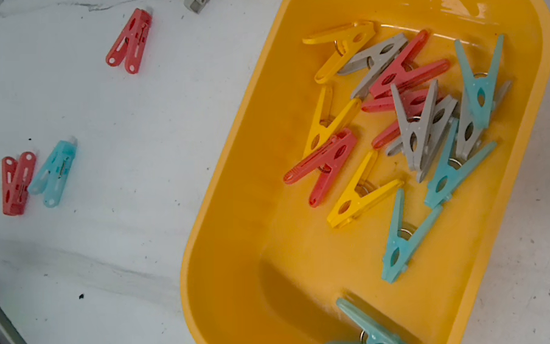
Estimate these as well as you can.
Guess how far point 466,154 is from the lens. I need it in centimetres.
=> 23.7
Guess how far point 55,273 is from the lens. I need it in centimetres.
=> 42.1
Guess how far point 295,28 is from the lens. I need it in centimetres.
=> 27.3
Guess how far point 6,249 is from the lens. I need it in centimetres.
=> 46.1
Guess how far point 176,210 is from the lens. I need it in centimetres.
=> 36.5
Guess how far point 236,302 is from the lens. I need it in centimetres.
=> 28.6
